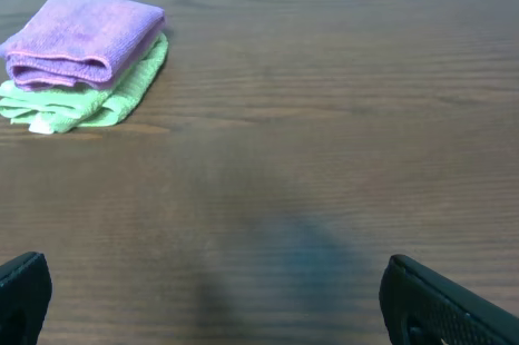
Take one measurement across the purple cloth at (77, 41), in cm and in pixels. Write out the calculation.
Real size ≈ 13.3 cm
Opposite edges: (0, 45), (153, 39)
Size in the image = √((153 - 0)² + (45 - 39)²) = 153 px
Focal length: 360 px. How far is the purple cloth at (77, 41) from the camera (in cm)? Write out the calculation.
Depth = focal length × real size / size in the image = 360 × 13.3 / 153 = 31.3 cm
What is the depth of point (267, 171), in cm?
27.7
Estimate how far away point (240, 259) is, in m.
0.231
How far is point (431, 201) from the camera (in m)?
0.247
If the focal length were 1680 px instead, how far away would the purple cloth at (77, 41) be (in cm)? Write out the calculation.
Depth = focal length × real size / size in the image = 1680 × 13.3 / 153 = 146.0 cm
